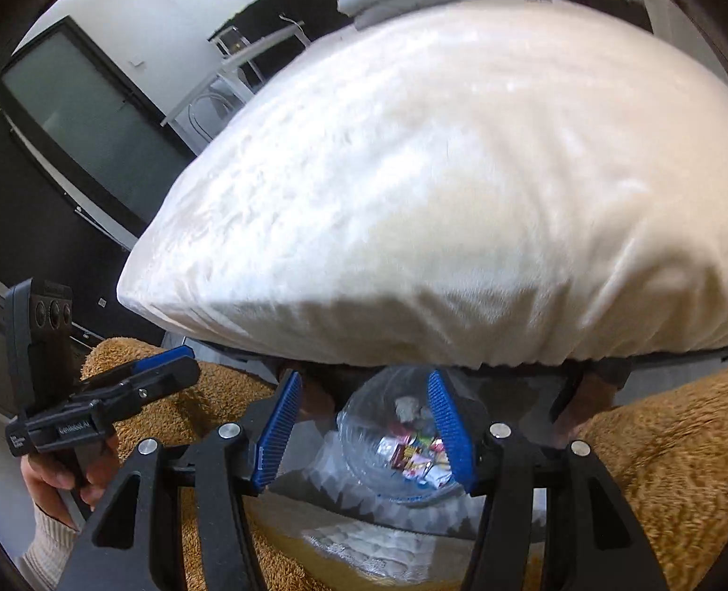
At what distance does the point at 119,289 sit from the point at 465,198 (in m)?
0.696

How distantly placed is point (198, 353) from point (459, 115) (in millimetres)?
1208

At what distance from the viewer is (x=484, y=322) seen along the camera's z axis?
18.7 centimetres

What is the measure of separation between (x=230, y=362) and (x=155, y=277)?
60.4 centimetres

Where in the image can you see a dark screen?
(84, 115)

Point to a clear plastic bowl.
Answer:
[404,444]

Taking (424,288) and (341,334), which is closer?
(424,288)

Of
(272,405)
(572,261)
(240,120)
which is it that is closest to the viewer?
(272,405)

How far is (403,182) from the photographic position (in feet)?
0.684

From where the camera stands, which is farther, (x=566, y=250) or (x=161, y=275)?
(x=161, y=275)

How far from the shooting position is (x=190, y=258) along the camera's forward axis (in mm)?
334

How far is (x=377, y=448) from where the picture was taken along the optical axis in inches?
20.70

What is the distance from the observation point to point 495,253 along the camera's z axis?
6.24 inches

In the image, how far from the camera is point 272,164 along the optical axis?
336 millimetres

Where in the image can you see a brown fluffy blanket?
[648,439]

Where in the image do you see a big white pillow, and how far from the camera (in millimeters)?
(437,204), 184 millimeters

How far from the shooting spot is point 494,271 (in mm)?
161

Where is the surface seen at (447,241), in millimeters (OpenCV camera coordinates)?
(52, -34, 173)

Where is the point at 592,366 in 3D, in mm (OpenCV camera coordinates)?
(350, 105, 328)

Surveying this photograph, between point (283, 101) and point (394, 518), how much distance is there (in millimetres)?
890

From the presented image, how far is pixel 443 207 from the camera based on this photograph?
18.1cm
